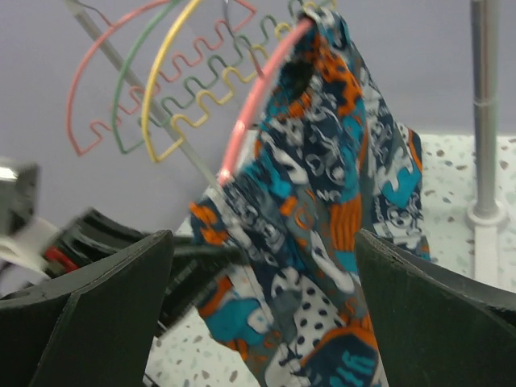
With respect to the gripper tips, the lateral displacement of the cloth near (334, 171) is 67 millimeters right.
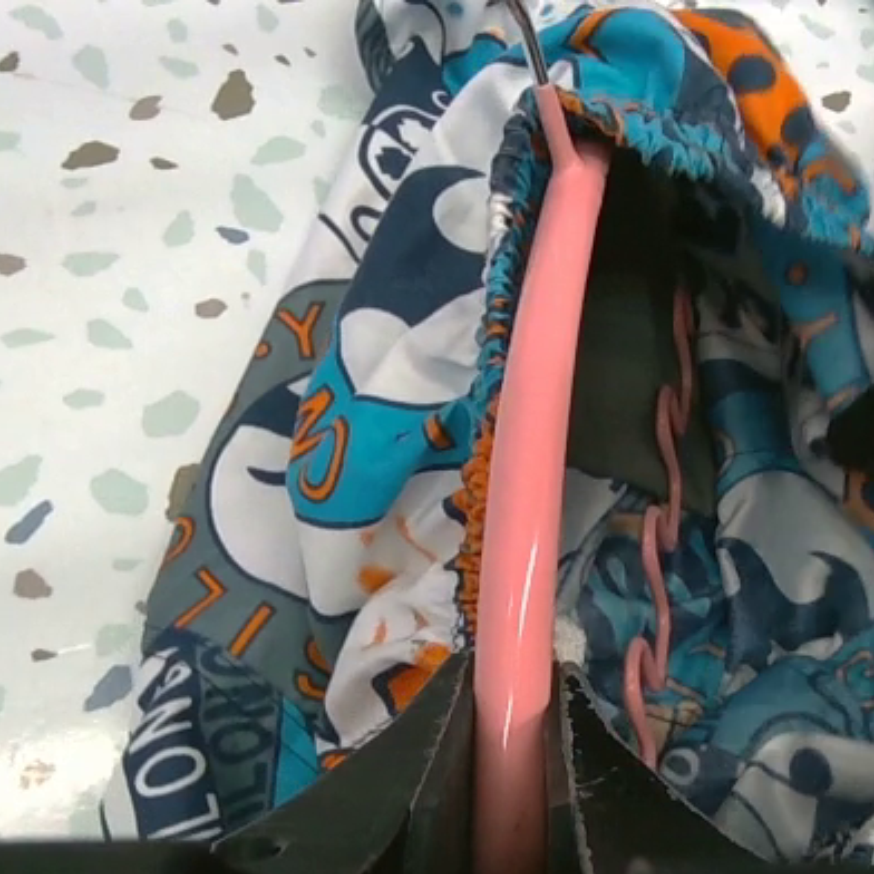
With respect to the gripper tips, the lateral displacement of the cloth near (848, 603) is 91 millimeters right.
